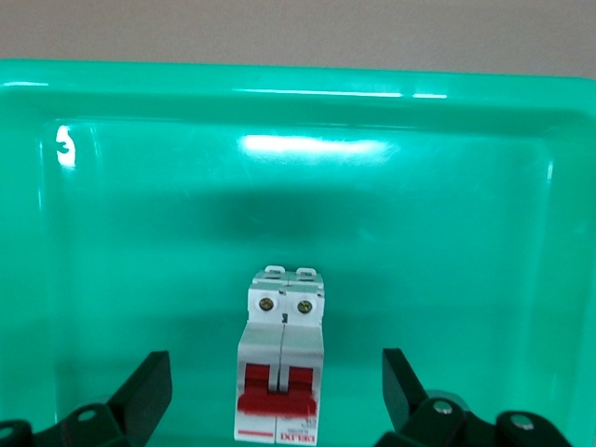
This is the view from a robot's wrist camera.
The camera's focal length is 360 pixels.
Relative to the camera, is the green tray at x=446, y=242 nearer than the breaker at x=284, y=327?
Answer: no
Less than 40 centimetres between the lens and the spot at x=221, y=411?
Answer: yes
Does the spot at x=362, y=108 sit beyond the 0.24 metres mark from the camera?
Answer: no
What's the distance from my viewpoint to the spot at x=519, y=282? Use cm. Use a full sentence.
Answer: From the lens, the spot at x=519, y=282 is about 20.6 centimetres away.
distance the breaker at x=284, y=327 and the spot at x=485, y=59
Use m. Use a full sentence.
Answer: The 3D distance between the breaker at x=284, y=327 and the spot at x=485, y=59 comes to 0.173 metres.
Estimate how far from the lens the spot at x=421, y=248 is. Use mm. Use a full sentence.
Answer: In camera coordinates, the spot at x=421, y=248 has a depth of 205 millimetres.
